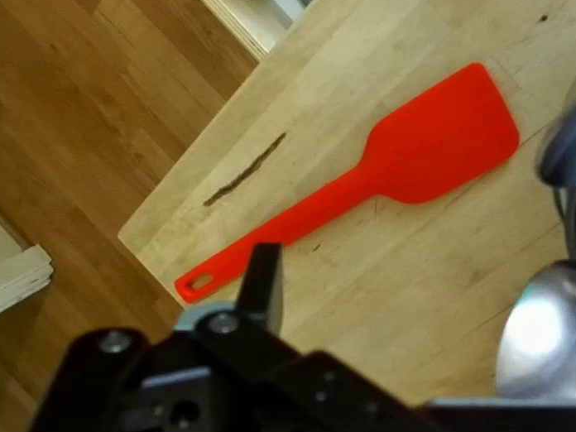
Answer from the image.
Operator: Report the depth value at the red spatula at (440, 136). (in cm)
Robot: ~32.8cm
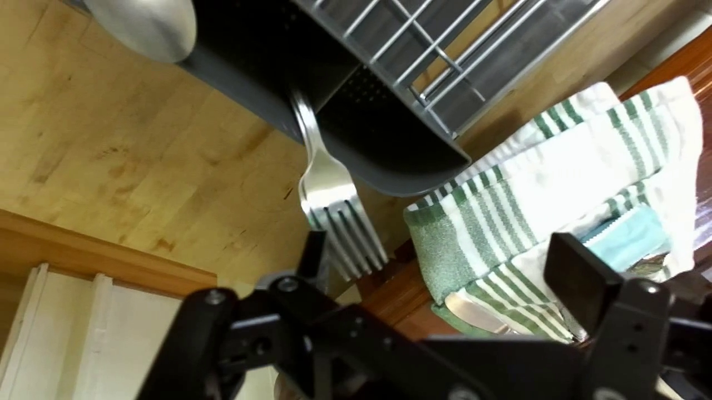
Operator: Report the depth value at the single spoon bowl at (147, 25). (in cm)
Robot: ~14.3cm
